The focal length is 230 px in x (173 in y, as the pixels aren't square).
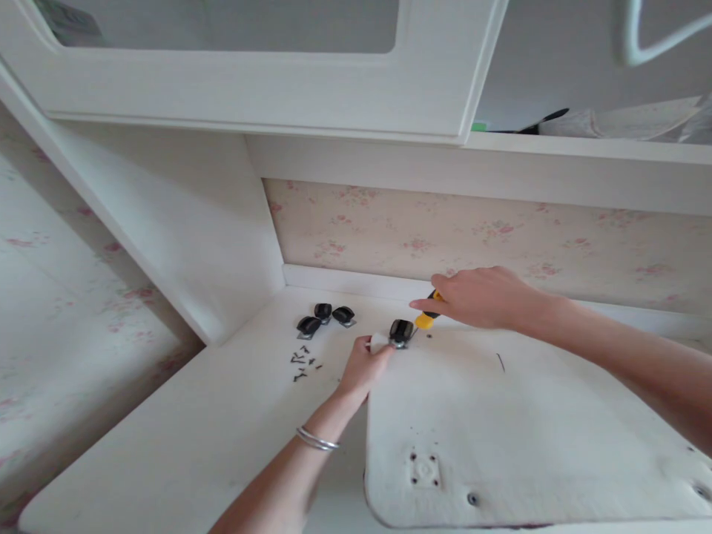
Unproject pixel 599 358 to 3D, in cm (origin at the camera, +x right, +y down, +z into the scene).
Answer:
(17.6, 8.8, 14.4)

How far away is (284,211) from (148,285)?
0.34 metres

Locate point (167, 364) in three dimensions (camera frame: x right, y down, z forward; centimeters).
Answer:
(-42.0, 29.2, 58.3)

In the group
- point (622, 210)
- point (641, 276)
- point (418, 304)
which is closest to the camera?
point (418, 304)

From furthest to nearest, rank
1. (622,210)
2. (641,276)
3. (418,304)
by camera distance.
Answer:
(641,276) → (622,210) → (418,304)

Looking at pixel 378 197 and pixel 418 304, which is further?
pixel 378 197

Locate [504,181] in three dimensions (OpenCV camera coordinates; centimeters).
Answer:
(29.9, -22.6, 42.4)

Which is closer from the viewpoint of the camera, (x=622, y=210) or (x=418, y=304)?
(x=418, y=304)

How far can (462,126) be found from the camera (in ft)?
0.50

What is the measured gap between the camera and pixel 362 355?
0.39 metres

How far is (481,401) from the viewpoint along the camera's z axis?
1.054 feet

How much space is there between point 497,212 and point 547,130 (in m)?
0.25

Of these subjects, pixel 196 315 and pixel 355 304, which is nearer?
pixel 196 315

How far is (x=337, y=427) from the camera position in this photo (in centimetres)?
30.9

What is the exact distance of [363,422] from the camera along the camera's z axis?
314 millimetres

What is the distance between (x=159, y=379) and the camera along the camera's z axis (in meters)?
0.57

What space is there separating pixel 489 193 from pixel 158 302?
29.03 inches

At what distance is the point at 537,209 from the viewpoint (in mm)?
440

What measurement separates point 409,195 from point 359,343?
1.368 ft

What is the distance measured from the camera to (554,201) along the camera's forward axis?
1.372 ft

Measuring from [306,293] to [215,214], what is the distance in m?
0.35

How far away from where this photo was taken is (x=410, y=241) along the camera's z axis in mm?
578

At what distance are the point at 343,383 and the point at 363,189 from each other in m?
0.48
